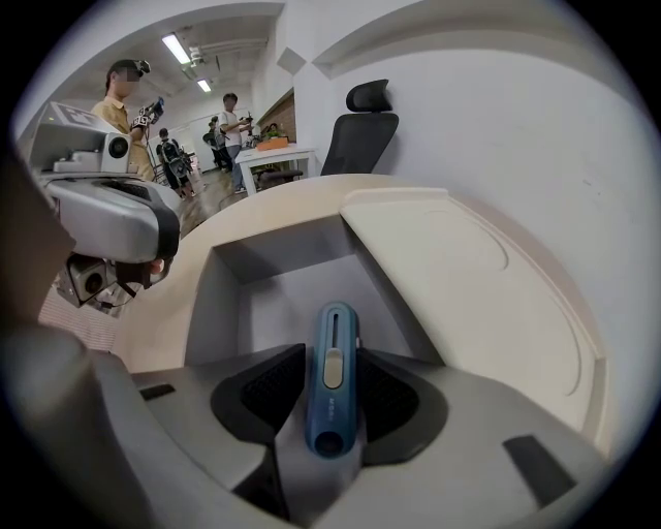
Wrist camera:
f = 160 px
Measured from the camera, point (390,371) is 2.4 inches away.
The scene depth at point (333,365) is 3.7 inches.
In camera coordinates, point (382,377) has a depth of 2.6 inches.
The z-distance from the camera to point (379,134) is 25.9 inches.
The camera sees point (308,128) at a depth of 48.7 inches.
distance from point (390,371) to point (308,128) is roughly 72.5 inches
The distance between the camera and point (345,340) comes out to 4.0 inches.
Going straight from point (345,340) to point (333,365) covers 0.7 inches.
